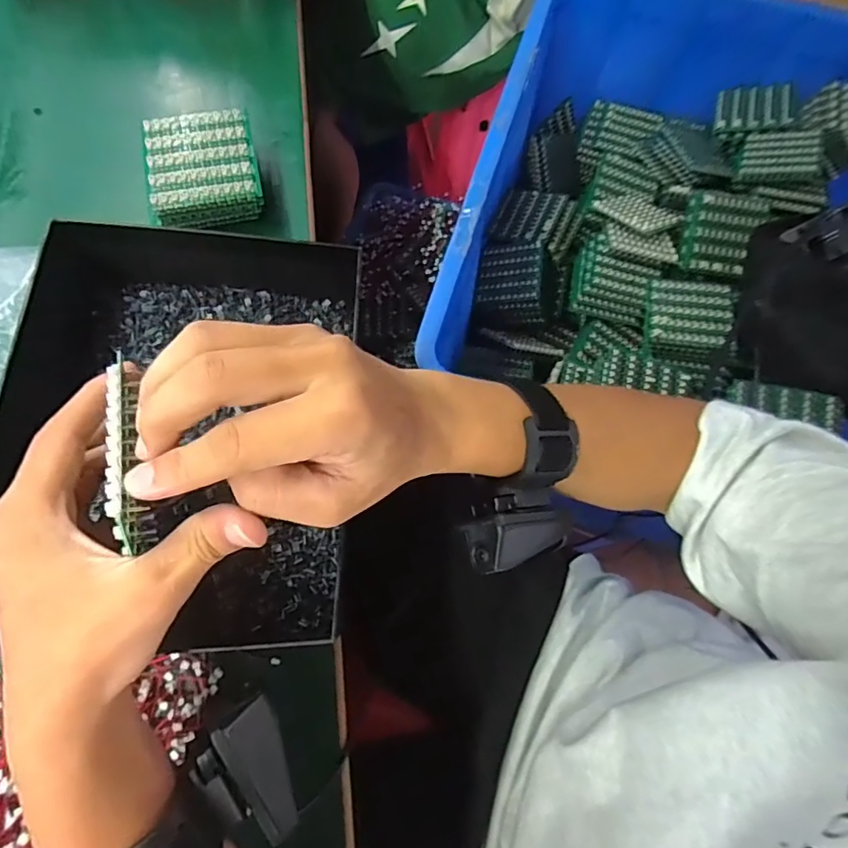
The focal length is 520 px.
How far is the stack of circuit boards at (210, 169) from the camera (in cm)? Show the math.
Edge pixels: (145, 169), (259, 169)
Real span ≈ 9.0 cm
Span in the image = 259 - 145 = 114 px
Depth = focal length * real span / span in the image = 520 * 9.0 / 114 = 41.1 cm
